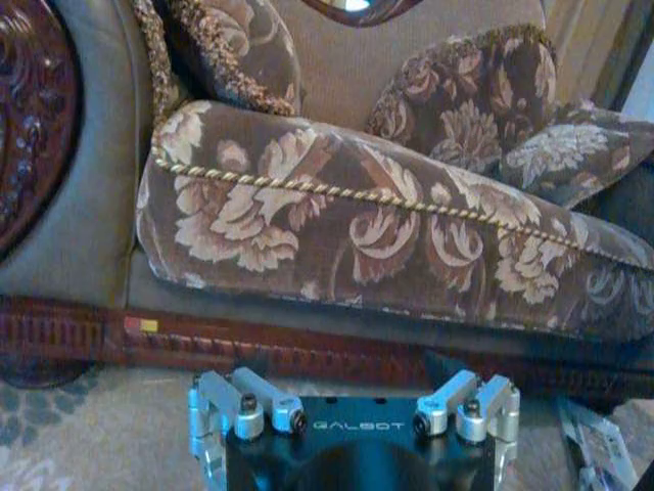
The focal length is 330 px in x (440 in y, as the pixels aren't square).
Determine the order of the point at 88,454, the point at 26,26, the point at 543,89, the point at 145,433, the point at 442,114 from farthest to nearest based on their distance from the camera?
the point at 543,89
the point at 442,114
the point at 145,433
the point at 88,454
the point at 26,26

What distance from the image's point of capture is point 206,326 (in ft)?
2.138

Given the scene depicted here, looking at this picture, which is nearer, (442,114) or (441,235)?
(441,235)

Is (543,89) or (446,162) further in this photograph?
(543,89)

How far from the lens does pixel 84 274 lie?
56.0cm

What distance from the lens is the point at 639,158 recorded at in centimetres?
101.9

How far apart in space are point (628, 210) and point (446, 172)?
0.792m

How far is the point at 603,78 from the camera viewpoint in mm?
2524

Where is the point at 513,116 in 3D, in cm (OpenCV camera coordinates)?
(73.2, -40.2, 133.6)

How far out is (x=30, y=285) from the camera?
1.795ft

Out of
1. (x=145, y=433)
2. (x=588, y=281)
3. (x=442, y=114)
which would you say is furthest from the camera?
(x=442, y=114)

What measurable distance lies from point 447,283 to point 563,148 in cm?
78.2

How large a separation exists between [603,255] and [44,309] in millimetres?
1159

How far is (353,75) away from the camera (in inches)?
52.59

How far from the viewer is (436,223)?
627 millimetres

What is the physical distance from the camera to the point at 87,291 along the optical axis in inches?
22.45

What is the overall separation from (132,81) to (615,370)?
1.417 meters

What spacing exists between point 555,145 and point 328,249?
1005 mm

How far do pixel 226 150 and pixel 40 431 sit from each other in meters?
0.497

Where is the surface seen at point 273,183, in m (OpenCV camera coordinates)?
(-0.094, -0.078, 0.529)

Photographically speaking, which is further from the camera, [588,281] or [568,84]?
[568,84]

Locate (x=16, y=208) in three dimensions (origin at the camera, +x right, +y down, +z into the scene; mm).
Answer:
(-478, -46, 499)

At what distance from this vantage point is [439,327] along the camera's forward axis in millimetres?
807
